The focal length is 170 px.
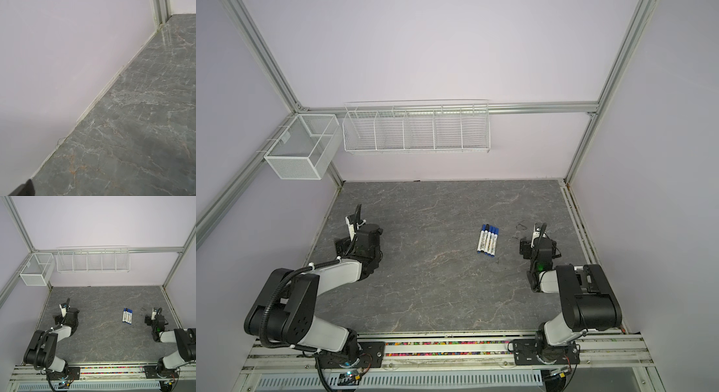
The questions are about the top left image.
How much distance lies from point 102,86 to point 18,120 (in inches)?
6.67

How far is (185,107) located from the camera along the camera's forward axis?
0.24m

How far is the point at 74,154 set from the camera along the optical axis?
0.27 m

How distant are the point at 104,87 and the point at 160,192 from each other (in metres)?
0.22

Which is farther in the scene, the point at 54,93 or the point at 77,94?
the point at 77,94

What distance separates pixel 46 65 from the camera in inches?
11.09

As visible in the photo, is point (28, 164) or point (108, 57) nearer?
point (28, 164)

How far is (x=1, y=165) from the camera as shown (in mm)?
268

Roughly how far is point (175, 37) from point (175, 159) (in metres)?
0.26

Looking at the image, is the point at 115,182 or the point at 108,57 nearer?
the point at 115,182

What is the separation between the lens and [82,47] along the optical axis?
315 millimetres

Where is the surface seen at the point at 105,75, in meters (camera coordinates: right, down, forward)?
(0.018, -0.044, 0.355)

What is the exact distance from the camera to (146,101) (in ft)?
0.91

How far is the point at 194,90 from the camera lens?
0.25 m

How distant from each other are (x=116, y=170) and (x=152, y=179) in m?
0.05

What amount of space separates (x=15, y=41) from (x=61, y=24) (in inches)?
3.08

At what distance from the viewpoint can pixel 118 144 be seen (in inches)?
9.76

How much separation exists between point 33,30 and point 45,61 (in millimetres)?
46

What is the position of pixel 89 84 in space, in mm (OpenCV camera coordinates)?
(-15, -25, 336)

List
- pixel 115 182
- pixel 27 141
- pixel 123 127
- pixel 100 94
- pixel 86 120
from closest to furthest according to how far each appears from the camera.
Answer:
pixel 115 182, pixel 123 127, pixel 27 141, pixel 86 120, pixel 100 94

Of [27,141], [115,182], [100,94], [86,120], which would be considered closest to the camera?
[115,182]

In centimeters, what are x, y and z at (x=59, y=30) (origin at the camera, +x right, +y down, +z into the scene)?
(-6.2, -10.4, 28.5)

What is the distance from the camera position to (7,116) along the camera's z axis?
0.26 meters
